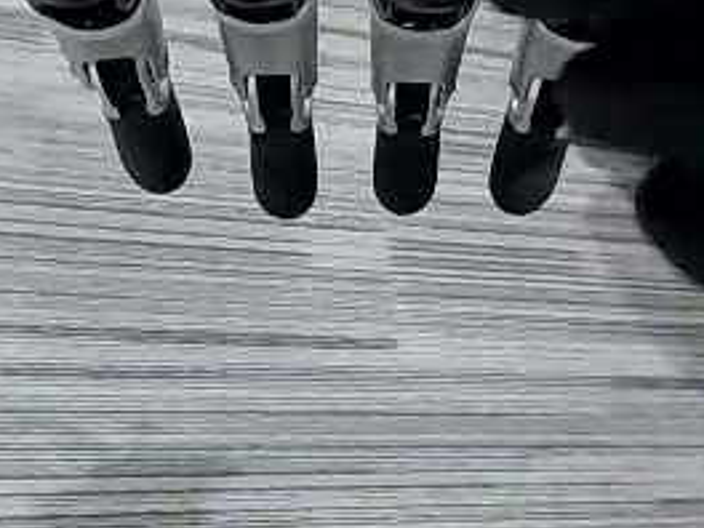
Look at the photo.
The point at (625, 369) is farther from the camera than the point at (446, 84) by 52.3cm.
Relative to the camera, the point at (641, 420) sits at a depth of 67.7cm.
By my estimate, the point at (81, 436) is 52.7cm from the camera.
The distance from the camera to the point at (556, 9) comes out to 6.9cm.
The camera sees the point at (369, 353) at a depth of 62.1cm.
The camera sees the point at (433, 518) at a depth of 57.7cm.
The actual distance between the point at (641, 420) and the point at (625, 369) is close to 4.4cm.
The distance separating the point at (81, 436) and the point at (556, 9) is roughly 51.4cm.
